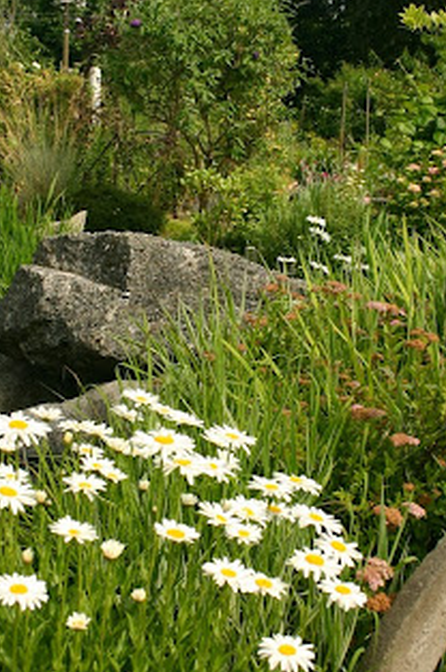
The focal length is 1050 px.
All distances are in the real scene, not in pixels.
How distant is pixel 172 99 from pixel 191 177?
1359mm

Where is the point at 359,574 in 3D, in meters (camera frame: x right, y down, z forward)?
(0.29, 0.51, 2.30)

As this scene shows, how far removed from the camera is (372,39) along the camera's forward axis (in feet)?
102

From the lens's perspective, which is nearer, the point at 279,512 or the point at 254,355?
the point at 279,512

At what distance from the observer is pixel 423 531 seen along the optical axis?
285 cm

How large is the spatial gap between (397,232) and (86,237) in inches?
64.7

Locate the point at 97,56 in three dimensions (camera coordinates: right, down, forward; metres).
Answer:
(-1.39, -3.09, 11.49)

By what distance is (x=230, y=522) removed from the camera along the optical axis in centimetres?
204

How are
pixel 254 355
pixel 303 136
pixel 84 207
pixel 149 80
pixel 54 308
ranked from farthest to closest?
pixel 303 136
pixel 149 80
pixel 84 207
pixel 54 308
pixel 254 355

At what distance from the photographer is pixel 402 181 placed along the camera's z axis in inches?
251

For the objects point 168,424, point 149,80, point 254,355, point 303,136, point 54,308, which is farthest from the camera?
point 303,136

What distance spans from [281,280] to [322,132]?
17.3 meters

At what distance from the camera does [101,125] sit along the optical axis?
1092 cm

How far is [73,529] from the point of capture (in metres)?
1.97

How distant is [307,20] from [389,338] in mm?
32036

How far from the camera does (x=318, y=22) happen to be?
33.6 m

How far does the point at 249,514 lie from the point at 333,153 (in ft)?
36.2

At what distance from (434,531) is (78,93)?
8902 mm

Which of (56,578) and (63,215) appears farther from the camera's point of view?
(63,215)

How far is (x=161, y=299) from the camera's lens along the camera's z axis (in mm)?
5138

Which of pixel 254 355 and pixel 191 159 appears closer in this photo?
pixel 254 355

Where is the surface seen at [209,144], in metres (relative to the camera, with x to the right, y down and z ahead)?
(-0.15, -1.99, 10.88)

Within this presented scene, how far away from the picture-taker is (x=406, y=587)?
6.85 ft
